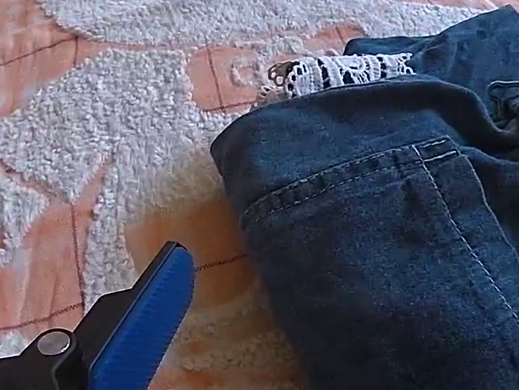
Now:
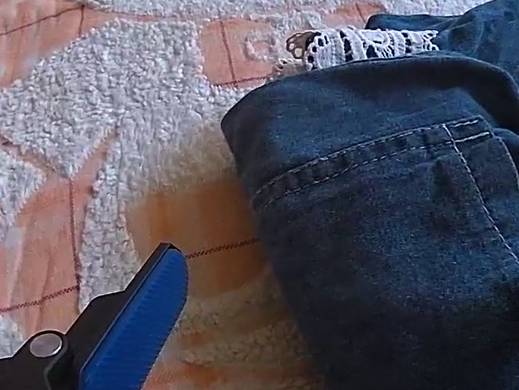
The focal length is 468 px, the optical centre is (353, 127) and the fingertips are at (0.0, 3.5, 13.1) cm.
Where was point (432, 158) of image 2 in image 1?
[402, 177]
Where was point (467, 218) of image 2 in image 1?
[435, 230]
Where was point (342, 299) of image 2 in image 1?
[322, 307]
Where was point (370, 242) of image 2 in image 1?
[347, 255]
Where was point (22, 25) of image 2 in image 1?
[19, 56]
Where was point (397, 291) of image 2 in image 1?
[372, 299]
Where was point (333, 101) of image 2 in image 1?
[312, 126]
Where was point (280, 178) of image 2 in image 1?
[265, 199]
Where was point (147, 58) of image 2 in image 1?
[139, 87]
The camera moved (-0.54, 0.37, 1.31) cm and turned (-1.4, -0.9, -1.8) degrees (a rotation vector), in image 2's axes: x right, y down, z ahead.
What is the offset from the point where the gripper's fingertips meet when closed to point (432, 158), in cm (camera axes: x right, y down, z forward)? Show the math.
Same point in image 1: (402, 177)
Lens distortion: small
Without the rotation = (402, 177) rotated by (1.4, 0.9, 1.8) degrees = (408, 167)
Disparity in x = 408 - 432 = -24 px
Pixels from centre = 408 - 353 = 55 px
Depth = (focal length × move right - pixels from centre × move ahead) / disparity = (468 × (-0.54) - 55 × 1.31) / (-24) = (-252.72 - 72.05) / (-24) = -324.77 / (-24) = 13.5 cm
Right of the camera = (x - centre x) × depth / focal length = (432 - 353) × 13.5 / 468 = 2.3 cm
Down from the camera = (y - centre y) × depth / focal length = (158 - 127) × 13.5 / 468 = 0.9 cm
Offset = (right, down, depth) - fingertips = (2.3, 0.9, 13.5) - (0.0, 3.5, 13.1) = (2.3, -2.6, 0.4) cm
Is that point where the fingertips would close? no
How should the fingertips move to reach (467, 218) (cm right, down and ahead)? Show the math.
Same point in image 1: (435, 230)
Lens distortion: small
Without the rotation = (435, 230) rotated by (1.4, 0.9, 1.8) degrees = (439, 221)
Disparity in x = 439 - 467 = -28 px
Pixels from centre = 439 - 353 = 86 px
Depth = (focal length × move right - pixels from centre × move ahead) / disparity = (468 × (-0.54) - 86 × 1.31) / (-28) = (-252.72 - 112.66) / (-28) = -365.38 / (-28) = 13.0 cm
Right of the camera = (x - centre x) × depth / focal length = (467 - 353) × 13.0 / 468 = 3.2 cm
Down from the camera = (y - centre y) × depth / focal length = (218 - 127) × 13.0 / 468 = 2.5 cm
Offset = (right, down, depth) - fingertips = (3.2, 2.5, 13.0) - (0.0, 3.5, 13.1) = (3.2, -1.0, -0.1) cm
Is that point where the fingertips would close? maybe
